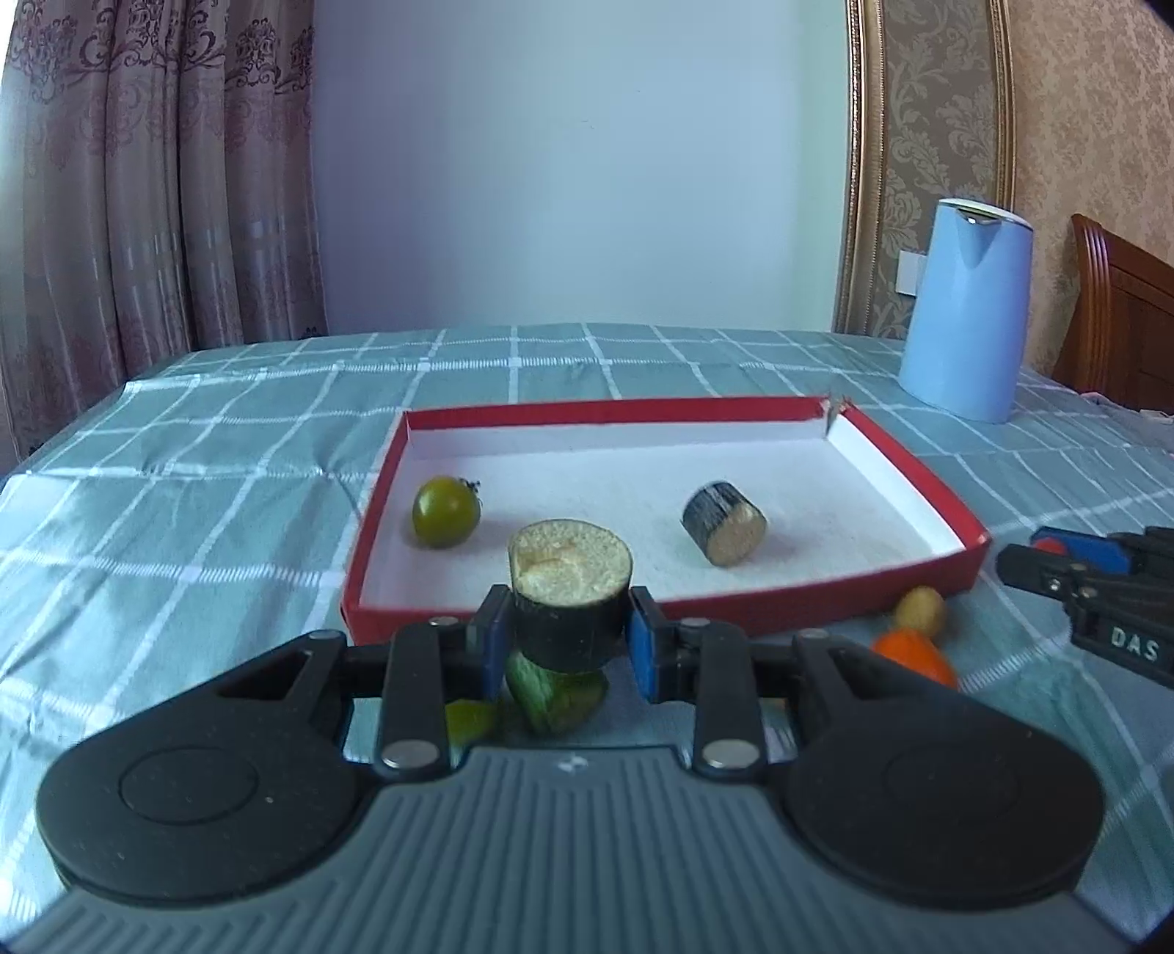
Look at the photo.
1. Is it false or true that the green tomato at <446, 511> lies on the side of the yellowish fruit at <919, 610> opposite the left? Answer in JSON.
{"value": "false"}
2. If I tell you to grab whichever is farther right in the image, which do you take, the yellowish fruit at <919, 610> or the green tomato at <446, 511>? Answer in JSON.
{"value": "the yellowish fruit"}
3. If the camera focused exactly on the green tomato at <446, 511>, would the blue kettle at <968, 329> be blurred because it lies behind the focus or in front of the focus? Answer in JSON.
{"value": "behind the focus"}
4. Cropping away the half of the image without the blue kettle at <968, 329>, which half would be kept, right or left? Answer in JSON.
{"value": "right"}
5. Suppose a leash fixed at the camera lets a toy go as far as the blue kettle at <968, 329> at most. Could the toy get to the yellowish fruit at <919, 610>? Answer in JSON.
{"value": "yes"}
